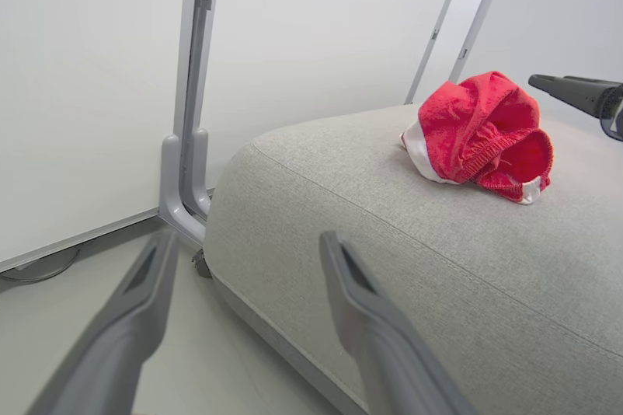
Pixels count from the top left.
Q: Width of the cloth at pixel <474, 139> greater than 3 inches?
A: yes
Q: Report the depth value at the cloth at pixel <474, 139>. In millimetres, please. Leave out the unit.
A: 416
